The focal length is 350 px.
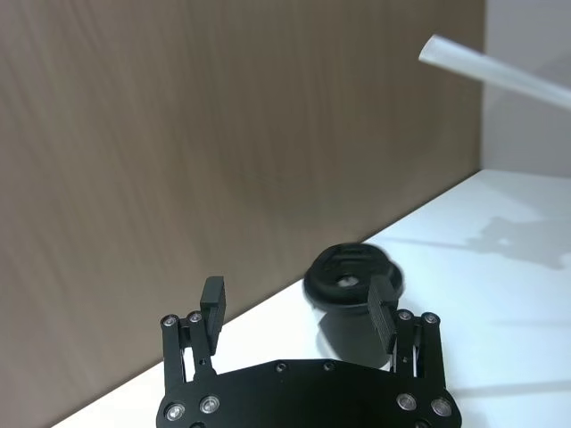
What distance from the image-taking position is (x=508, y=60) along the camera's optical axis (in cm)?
62.8

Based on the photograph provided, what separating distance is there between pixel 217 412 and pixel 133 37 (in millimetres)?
316

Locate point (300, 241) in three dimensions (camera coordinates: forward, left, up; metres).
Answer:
(0.488, -0.022, -0.035)

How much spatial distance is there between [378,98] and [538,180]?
1.242 ft

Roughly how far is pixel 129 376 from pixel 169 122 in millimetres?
275

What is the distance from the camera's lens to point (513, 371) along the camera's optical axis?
306 millimetres

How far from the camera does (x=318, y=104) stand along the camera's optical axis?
1.478 ft

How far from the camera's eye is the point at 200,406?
122mm

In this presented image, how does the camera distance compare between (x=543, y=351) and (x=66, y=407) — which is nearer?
(x=543, y=351)

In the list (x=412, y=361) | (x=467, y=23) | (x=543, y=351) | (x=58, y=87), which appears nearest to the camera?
(x=412, y=361)

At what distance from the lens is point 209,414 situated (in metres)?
0.118

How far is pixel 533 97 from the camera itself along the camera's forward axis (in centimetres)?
62.2

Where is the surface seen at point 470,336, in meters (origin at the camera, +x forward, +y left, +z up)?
(0.350, -0.187, -0.121)

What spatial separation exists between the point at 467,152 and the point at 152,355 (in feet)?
2.203

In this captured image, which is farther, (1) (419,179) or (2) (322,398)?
(1) (419,179)

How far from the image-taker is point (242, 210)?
42.0 cm

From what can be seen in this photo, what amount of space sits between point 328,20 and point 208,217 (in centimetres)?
28.1

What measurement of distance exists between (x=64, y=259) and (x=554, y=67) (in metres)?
0.761

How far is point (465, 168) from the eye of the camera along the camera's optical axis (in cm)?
71.5

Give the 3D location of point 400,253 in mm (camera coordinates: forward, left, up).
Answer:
(514, -169, -55)

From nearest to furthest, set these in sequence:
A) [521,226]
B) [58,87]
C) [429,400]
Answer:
[429,400], [58,87], [521,226]

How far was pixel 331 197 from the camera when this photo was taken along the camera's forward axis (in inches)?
19.91

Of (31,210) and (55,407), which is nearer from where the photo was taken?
(31,210)
